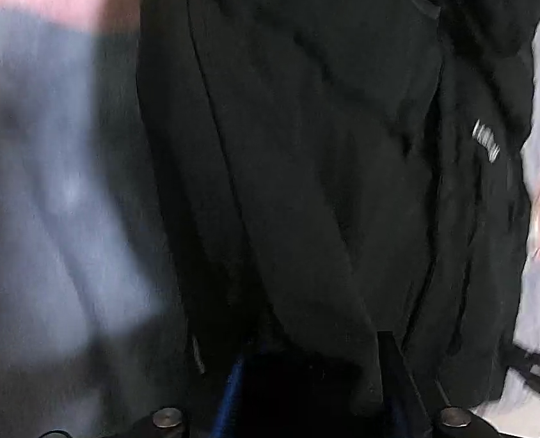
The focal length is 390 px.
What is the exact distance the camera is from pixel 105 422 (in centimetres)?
11.2

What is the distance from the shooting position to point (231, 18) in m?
0.123

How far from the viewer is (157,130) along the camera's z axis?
0.112 meters

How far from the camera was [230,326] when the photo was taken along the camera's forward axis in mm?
124

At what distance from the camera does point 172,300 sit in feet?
0.427

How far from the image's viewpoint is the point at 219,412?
0.080 metres

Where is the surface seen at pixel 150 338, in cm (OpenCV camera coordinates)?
(-4.1, 3.9, 12.5)

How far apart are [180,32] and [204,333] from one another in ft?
0.311

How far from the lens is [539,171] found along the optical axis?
650 millimetres

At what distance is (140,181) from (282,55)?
0.263 feet

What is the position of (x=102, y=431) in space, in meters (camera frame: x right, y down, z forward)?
(-0.058, 0.069, 0.110)

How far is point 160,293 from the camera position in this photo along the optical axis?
12.7cm

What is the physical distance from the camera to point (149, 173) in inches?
4.84

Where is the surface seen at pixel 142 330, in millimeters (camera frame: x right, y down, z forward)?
(-43, 36, 122)
